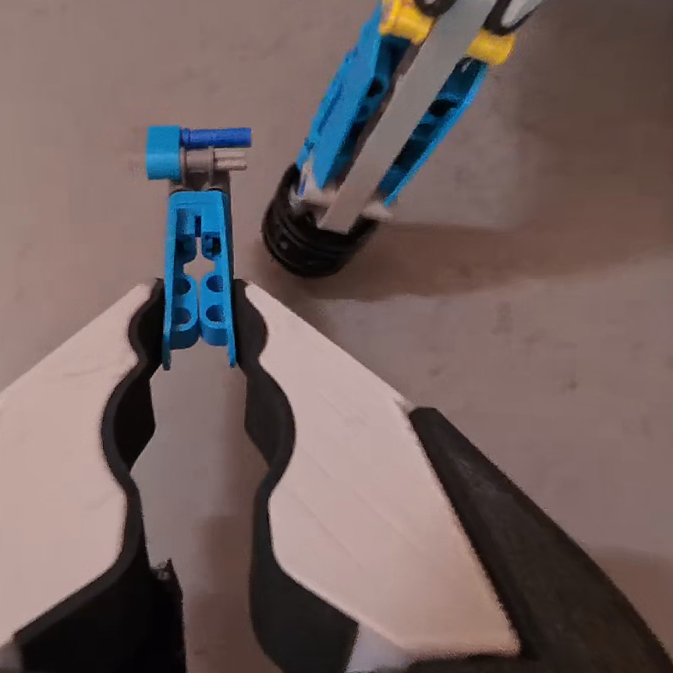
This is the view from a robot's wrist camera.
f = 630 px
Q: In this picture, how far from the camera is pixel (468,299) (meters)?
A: approx. 0.220 m
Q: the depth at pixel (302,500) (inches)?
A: approx. 3.2 in
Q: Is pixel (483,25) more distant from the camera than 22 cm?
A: nope
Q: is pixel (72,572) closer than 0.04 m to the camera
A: nope
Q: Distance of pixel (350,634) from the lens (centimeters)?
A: approx. 6.7 cm
